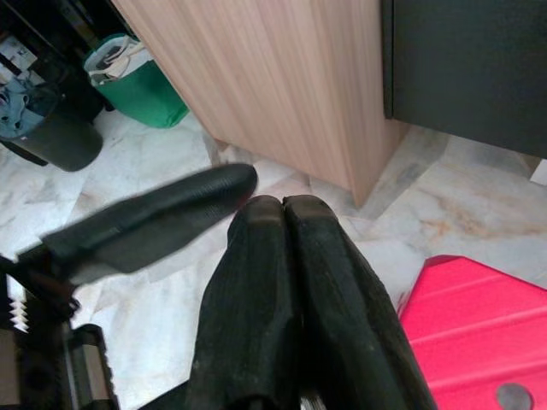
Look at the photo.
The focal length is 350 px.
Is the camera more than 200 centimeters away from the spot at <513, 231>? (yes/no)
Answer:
no
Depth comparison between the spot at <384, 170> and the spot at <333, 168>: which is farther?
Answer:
spot at <384, 170>
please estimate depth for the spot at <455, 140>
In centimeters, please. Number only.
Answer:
100.3
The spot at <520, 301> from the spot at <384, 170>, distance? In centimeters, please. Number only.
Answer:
65.5
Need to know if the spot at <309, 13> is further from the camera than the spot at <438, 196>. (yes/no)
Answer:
no
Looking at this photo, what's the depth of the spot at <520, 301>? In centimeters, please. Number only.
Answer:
40.2
